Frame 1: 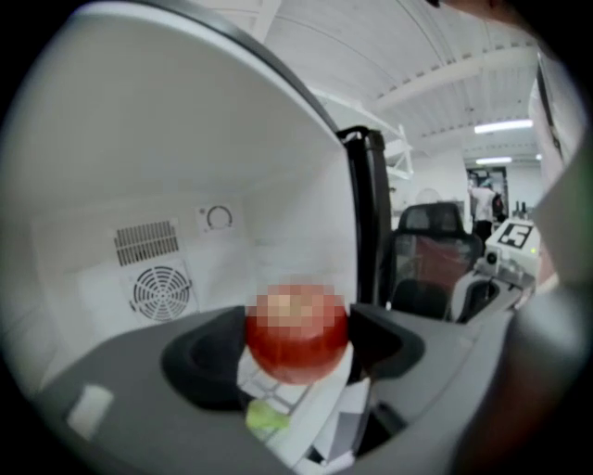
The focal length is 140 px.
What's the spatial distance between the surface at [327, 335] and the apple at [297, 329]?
About 1.7 cm

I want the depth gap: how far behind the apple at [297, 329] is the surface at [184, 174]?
About 5.6 cm

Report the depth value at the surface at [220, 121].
About 6.7 cm

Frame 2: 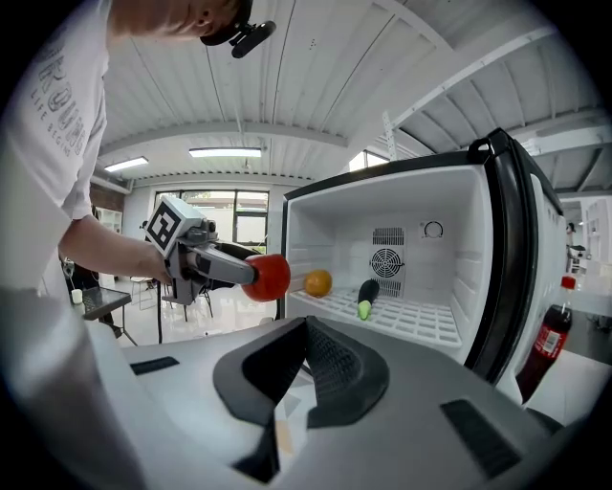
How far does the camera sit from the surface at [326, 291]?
About 33.2 cm

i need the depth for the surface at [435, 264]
About 28.4 cm

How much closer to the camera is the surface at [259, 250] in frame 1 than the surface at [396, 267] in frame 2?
8.6 cm

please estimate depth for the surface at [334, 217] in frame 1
About 17.3 cm

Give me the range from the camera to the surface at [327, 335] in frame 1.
About 6.7 cm

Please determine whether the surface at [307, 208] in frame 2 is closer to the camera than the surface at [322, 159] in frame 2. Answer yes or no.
Yes

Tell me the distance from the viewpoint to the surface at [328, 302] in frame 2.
About 30.1 cm

